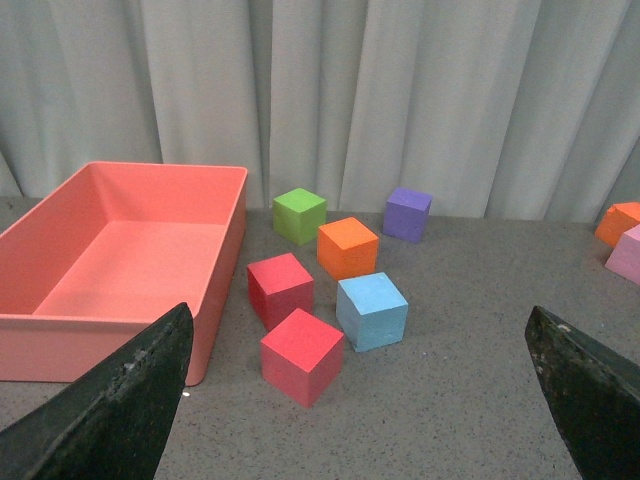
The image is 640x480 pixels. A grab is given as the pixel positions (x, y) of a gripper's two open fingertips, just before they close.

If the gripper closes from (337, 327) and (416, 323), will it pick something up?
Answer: Yes

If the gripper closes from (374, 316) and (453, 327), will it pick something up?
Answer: No

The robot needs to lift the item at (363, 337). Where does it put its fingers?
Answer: [[334, 315], [411, 321]]

